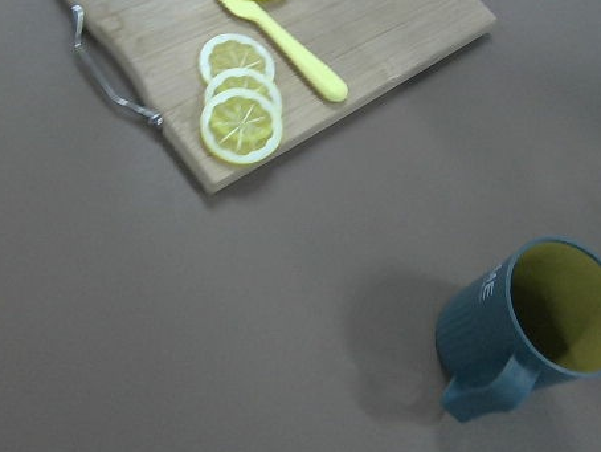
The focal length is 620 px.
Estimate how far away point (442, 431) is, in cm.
40.1
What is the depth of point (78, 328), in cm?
36.6
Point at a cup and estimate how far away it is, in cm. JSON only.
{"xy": [544, 320], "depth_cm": 41.7}
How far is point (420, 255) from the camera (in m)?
0.455
